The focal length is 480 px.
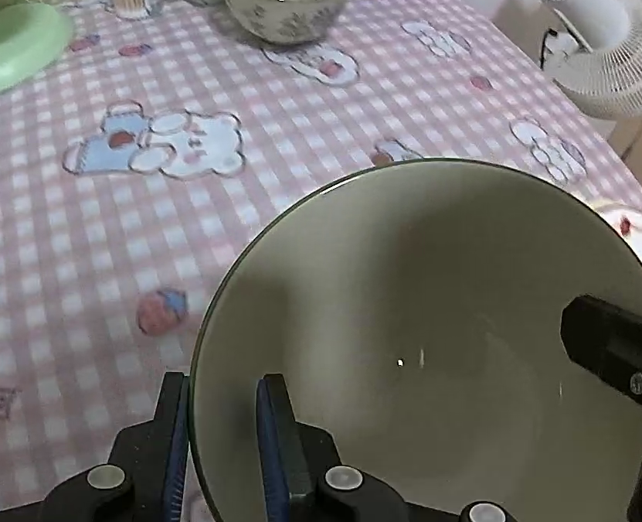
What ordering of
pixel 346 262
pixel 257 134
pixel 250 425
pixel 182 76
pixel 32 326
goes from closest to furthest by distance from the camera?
pixel 250 425 < pixel 346 262 < pixel 32 326 < pixel 257 134 < pixel 182 76

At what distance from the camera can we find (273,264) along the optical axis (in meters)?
0.13

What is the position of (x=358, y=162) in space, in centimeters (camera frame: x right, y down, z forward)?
(2.8, -7.0, 34.1)

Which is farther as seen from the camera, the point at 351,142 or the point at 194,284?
the point at 351,142

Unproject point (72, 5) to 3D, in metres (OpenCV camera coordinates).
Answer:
(-0.278, -0.308, 0.446)

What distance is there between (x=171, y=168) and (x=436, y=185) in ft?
0.76

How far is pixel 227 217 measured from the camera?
0.980 ft

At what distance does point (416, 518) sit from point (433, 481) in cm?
7.4

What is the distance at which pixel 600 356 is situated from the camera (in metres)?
0.11

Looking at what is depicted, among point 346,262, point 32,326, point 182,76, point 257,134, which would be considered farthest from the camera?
point 182,76

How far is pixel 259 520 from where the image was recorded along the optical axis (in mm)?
93

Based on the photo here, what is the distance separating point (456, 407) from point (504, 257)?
0.170ft

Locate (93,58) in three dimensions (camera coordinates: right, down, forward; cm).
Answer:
(-20.8, -19.6, 38.4)

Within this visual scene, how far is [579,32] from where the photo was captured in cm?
60.5

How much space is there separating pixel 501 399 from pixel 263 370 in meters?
0.08

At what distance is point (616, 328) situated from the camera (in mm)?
107

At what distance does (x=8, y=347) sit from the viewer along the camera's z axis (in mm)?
228

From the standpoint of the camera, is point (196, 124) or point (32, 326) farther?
point (196, 124)

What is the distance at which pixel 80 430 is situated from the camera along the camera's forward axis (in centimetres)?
21.2

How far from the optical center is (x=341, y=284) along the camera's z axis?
13.9 centimetres

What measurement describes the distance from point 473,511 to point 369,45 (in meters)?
0.44

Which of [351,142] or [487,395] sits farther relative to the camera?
[351,142]

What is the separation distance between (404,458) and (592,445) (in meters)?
0.06
